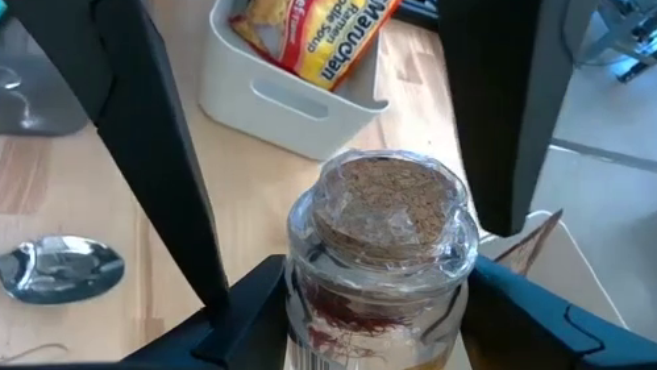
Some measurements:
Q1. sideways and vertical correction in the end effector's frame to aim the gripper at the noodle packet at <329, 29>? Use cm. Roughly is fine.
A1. Left 2 centimeters / up 7 centimeters

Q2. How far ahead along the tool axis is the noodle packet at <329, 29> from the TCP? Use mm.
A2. Approximately 289 millimeters

